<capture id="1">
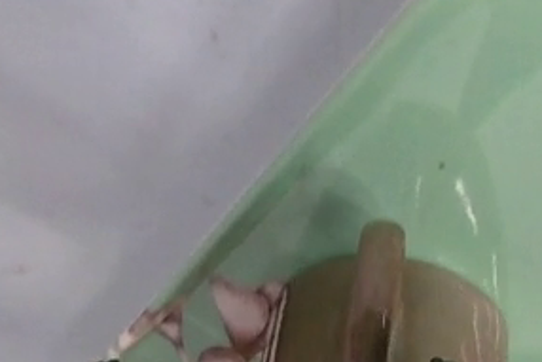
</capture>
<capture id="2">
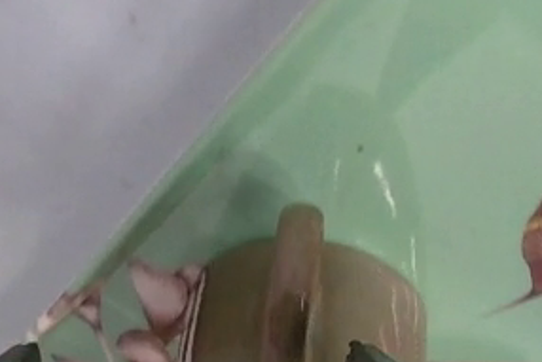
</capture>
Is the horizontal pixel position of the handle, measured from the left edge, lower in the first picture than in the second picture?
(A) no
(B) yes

(A)

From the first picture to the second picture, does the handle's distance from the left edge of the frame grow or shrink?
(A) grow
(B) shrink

(B)

